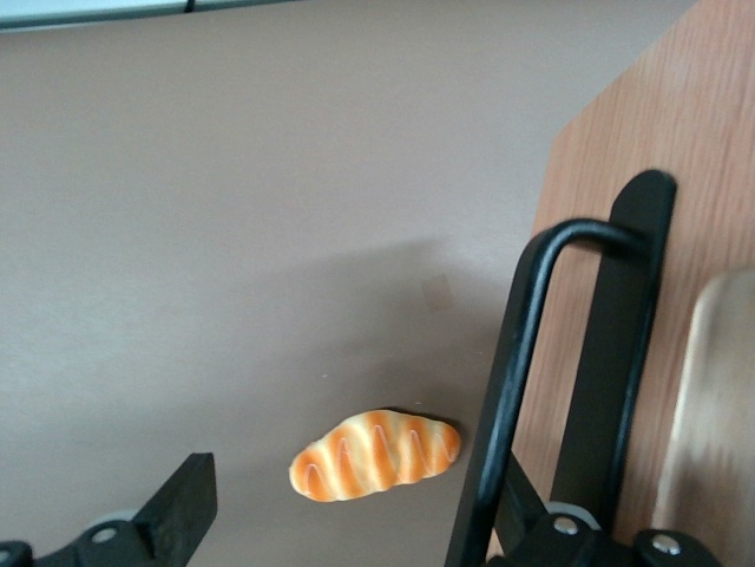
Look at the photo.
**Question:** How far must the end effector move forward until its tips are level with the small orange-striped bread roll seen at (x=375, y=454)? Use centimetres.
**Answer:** Around 16.6cm to go.

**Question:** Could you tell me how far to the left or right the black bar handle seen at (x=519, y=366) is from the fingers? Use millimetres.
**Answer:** 48mm right.

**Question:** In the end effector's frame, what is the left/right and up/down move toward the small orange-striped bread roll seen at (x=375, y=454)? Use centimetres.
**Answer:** The gripper should go 0.9cm right and 9.9cm down.

